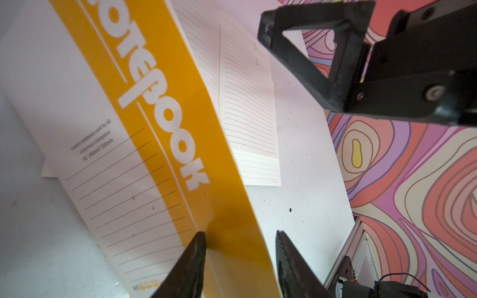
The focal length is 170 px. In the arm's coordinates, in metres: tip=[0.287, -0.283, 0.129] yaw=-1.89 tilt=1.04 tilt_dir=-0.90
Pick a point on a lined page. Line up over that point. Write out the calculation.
Lined page: at (197, 16)
Going straight down, the gripper lands at: (239, 240)
Error right in the image ≈ 0.006 m (as if seen from straight overhead; perspective puts the point's pixel left of the landing spot)
Error up in the image ≈ 0.288 m
Image right, in the arm's axes = (cos(yaw), sin(yaw)) = (cos(-1.89), sin(-1.89)) = (-0.314, -0.949)
Image up, in the arm's axes = (-sin(yaw), cos(yaw)) = (0.949, -0.314)
Move = error right × image right + error up × image up = 0.006 × (-0.314, -0.949) + 0.288 × (0.949, -0.314) = (0.271, -0.096) m
Target = tip + move = (0.287, -0.283) + (0.271, -0.096) = (0.558, -0.379) m
Distance to move = √(0.271² + (-0.096)²) = 0.288 m
Already lined up (within 0.02 m)? 0.288 ≥ 0.02, so no
